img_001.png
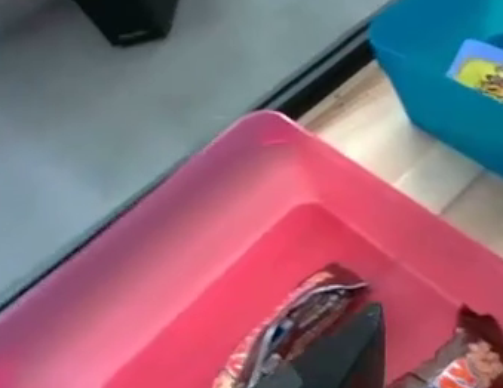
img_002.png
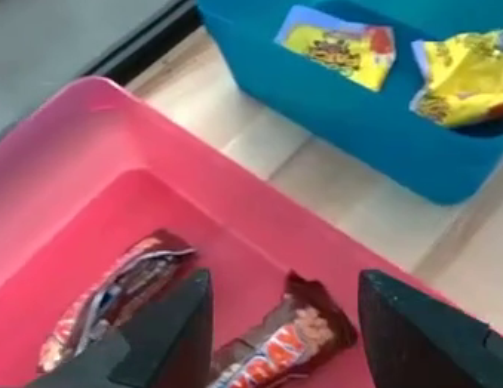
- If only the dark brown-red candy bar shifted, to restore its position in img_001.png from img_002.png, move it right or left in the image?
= right
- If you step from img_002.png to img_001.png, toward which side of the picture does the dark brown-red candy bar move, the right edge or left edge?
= right edge
